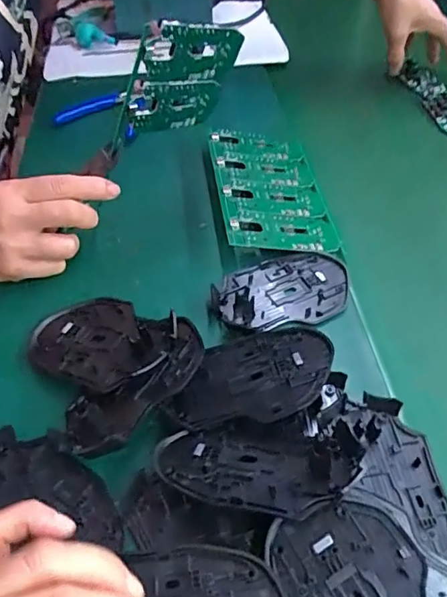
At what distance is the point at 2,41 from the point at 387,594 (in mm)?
520

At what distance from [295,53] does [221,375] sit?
550mm

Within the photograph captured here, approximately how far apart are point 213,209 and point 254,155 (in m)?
0.092

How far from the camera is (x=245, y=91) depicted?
0.701 metres

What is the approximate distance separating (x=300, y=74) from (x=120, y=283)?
1.516ft

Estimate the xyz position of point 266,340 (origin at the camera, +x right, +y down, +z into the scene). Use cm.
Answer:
(3.1, 3.0, 36.7)

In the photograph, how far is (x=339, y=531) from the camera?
0.266m

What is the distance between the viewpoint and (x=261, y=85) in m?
0.712

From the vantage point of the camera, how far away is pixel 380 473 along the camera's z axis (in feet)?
1.001

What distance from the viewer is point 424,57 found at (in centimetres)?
70.2

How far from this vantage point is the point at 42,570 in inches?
8.26

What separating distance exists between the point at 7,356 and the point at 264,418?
190 mm

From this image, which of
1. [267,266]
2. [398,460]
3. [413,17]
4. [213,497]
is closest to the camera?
[213,497]

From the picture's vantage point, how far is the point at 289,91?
0.717 meters

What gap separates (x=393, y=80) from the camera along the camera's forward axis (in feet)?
2.238

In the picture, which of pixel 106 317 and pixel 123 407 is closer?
pixel 123 407

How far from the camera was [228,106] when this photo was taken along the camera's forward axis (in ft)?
2.231

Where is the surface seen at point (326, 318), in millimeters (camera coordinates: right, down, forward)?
(81, 15, 399)

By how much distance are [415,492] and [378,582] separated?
6.4 centimetres

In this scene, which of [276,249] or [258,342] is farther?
[276,249]

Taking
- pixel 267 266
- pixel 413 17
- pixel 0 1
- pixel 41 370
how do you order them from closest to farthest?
1. pixel 41 370
2. pixel 267 266
3. pixel 0 1
4. pixel 413 17

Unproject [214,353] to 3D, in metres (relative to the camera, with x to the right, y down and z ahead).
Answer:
(-0.006, 0.039, 0.370)

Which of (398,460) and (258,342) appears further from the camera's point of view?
(258,342)
